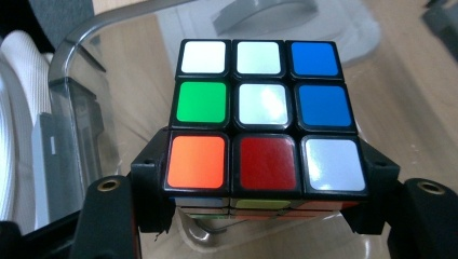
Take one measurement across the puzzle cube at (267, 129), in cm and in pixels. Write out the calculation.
True size ≈ 6.0 cm
Edges: (169, 128), (356, 130)
Size in pixels = sqrt((356 - 169)^2 + (130 - 128)^2) = 187 px
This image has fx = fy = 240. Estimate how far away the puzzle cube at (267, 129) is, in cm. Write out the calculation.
Distance from the camera = focal length * true size / size in pixels = 240 * 6.0 / 187 = 7.7 cm
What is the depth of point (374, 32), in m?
0.281
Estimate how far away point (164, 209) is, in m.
0.074
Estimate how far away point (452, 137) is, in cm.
24.2
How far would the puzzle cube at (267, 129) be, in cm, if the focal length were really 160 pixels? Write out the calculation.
Distance from the camera = focal length * true size / size in pixels = 160 * 6.0 / 187 = 5.1 cm
